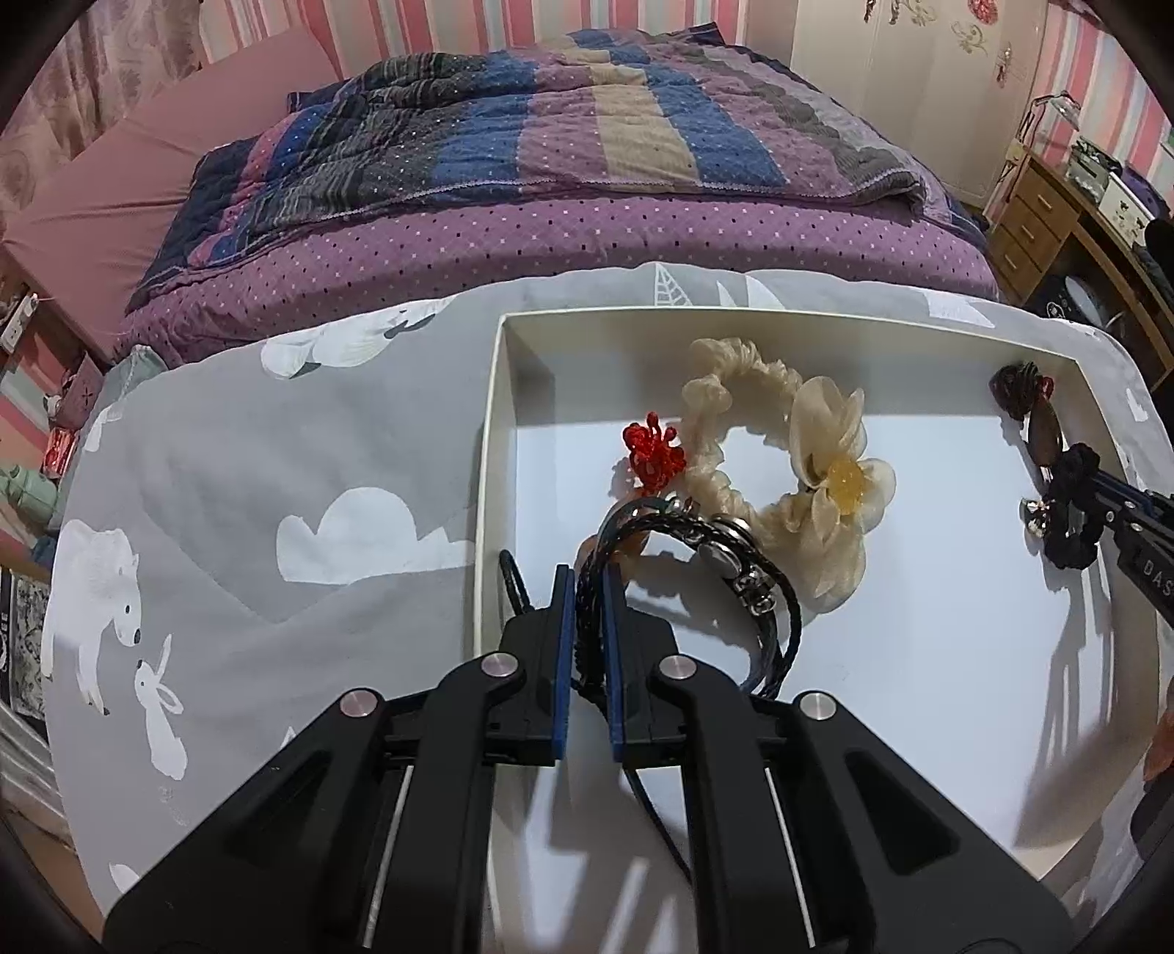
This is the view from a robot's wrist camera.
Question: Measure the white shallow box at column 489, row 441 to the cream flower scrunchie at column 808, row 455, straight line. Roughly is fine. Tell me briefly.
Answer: About 4 inches, straight-line.

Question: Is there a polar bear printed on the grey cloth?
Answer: Yes, a white polar bear is printed on its left side.

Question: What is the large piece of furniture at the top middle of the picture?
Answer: A bed

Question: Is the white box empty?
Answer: No, it holds several accessories.

